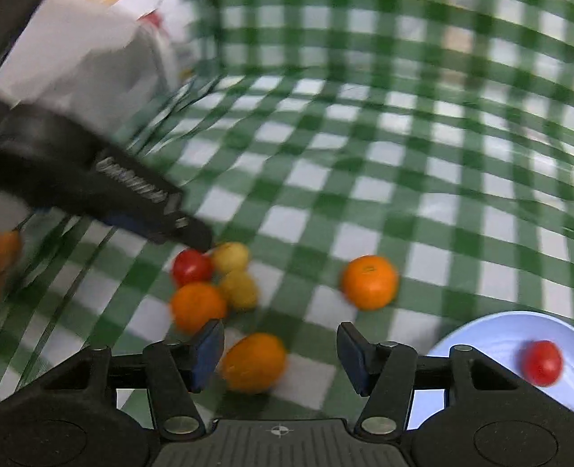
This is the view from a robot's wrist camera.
how far away is the point at (371, 15) from the camera in this shot
Tell me briefly.
Answer:
Roughly 35.0cm.
how far away is the point at (411, 191) from the camera in this shot
Tell me briefly.
Answer:
Roughly 29.2cm.
how far away is the point at (331, 19) from the camera in this shot
Tell me briefly.
Answer:
Roughly 37.1cm.
how far away is the point at (389, 229) from the camera in this shot
Tell me briefly.
Answer:
Roughly 27.1cm.
how far away is the point at (520, 426) from the camera in this shot
Tell me briefly.
Answer:
Roughly 4.6cm.
how far away is the point at (76, 125) from the camera in this shot
Tell me briefly.
Answer:
Roughly 9.7cm.
How far is the point at (520, 426) to the point at (411, 191)? Tell me briefly.
Answer:
roughly 26.6cm
